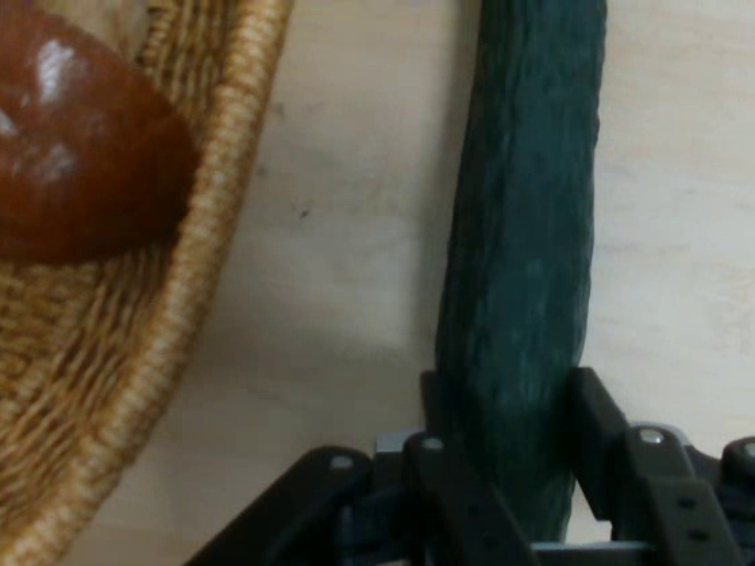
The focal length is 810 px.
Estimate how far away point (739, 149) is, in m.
0.244
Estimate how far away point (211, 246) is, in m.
0.163
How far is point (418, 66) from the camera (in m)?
0.248
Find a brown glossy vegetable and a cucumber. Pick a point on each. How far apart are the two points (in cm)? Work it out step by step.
Brown glossy vegetable: pixel (72, 161), depth: about 17.1 cm
Cucumber: pixel (516, 291), depth: about 18.9 cm
Gap across the image: about 9.9 cm
Depth gap = 18.9 - 17.1 = 1.8 cm
Total distance = sqrt(gap across the image^2 + depth gap^2) = sqrt(9.9^2 + 1.8^2) = 10.1 cm
